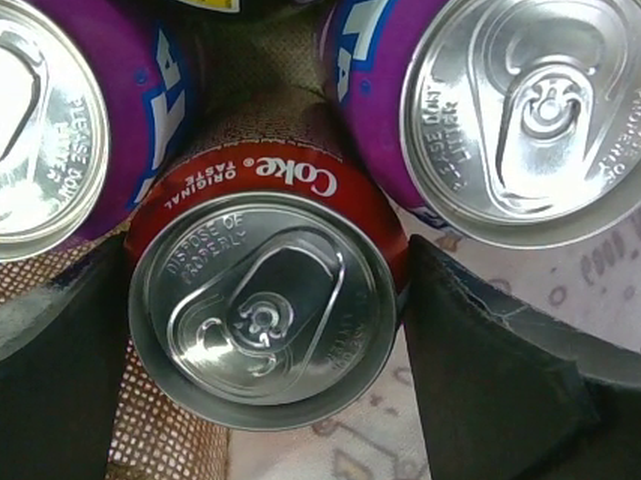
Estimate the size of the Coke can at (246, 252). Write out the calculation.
True span ≈ 6.1 cm
Edge pixels: (186, 154), (342, 407)
Span in the image = sqrt((342 - 186)^2 + (407 - 154)^2) = 297 px
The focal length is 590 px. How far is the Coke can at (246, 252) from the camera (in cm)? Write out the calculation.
Distance from the camera = focal length * true span / span in the image = 590 * 6.1 / 297 = 12.1 cm
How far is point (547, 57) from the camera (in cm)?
9.5
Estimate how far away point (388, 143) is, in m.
0.109
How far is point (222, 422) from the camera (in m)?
0.118
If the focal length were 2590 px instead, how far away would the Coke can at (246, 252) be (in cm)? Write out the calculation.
Distance from the camera = focal length * true span / span in the image = 2590 * 6.1 / 297 = 53.2 cm
